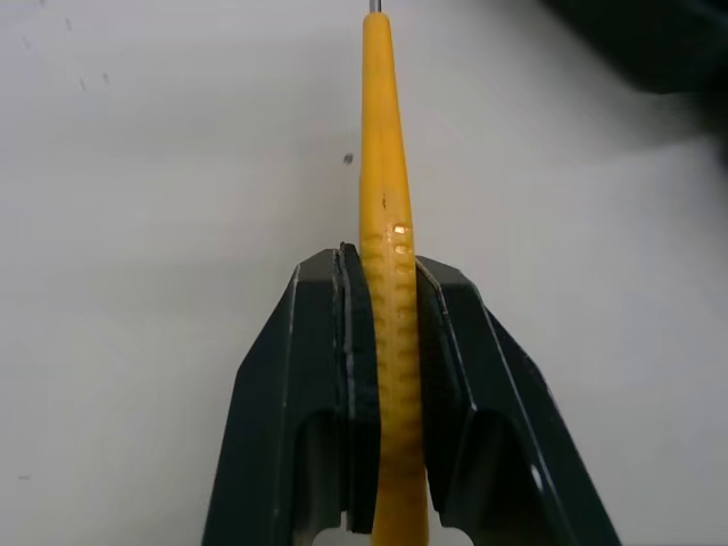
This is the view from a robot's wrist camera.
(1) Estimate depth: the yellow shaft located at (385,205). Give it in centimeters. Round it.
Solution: About 9 centimeters
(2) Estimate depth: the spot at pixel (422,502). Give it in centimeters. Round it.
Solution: About 7 centimeters
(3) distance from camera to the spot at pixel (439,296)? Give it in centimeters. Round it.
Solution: About 7 centimeters
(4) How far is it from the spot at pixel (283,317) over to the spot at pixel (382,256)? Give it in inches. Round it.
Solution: About 1 inch
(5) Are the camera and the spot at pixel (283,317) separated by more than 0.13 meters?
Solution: No
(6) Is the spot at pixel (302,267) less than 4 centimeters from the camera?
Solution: No
